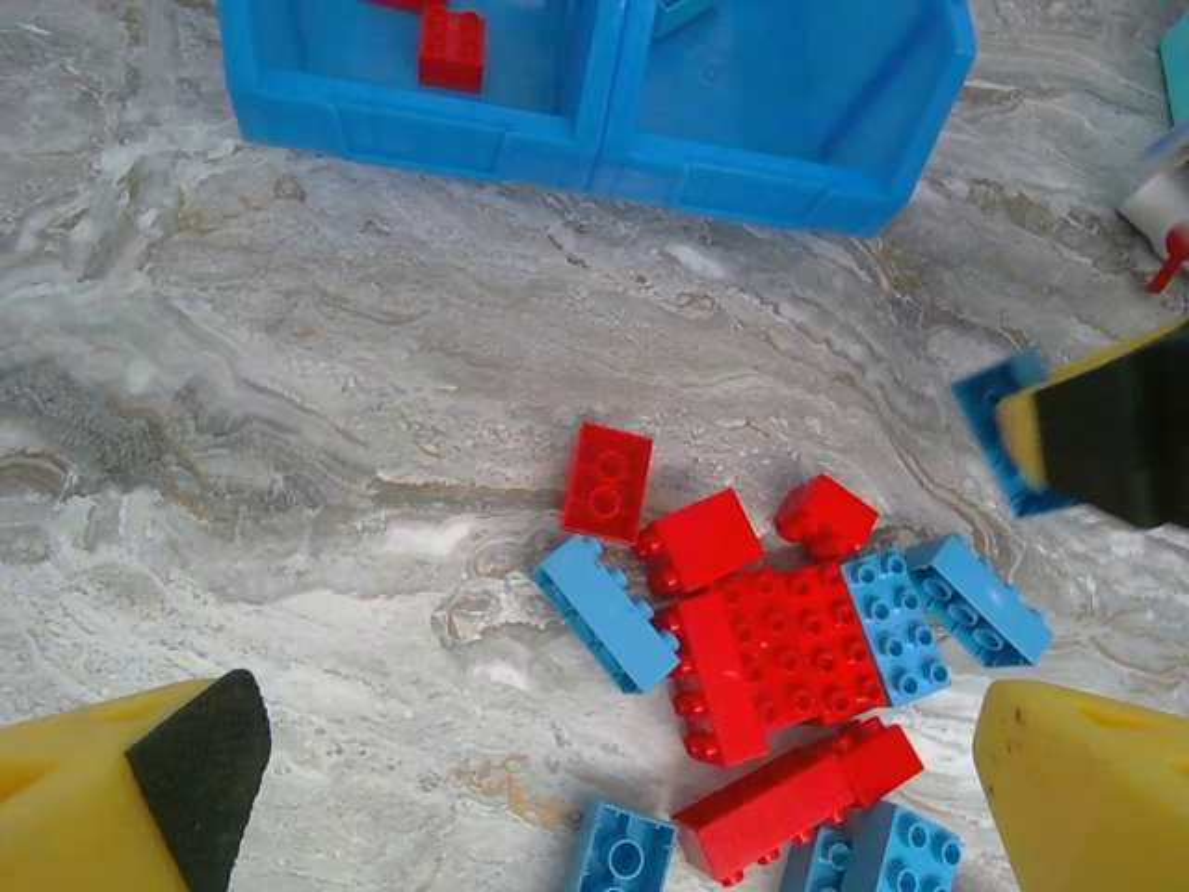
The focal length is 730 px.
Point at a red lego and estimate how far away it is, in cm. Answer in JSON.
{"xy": [608, 472], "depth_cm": 30.9}
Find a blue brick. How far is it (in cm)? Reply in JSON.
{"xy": [587, 593], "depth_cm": 28.0}
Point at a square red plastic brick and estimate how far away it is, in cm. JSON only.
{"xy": [452, 56], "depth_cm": 35.5}
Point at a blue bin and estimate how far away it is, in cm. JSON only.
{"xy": [777, 112], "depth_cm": 41.9}
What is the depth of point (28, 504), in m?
0.274
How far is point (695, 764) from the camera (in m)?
0.299
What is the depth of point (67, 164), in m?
0.319
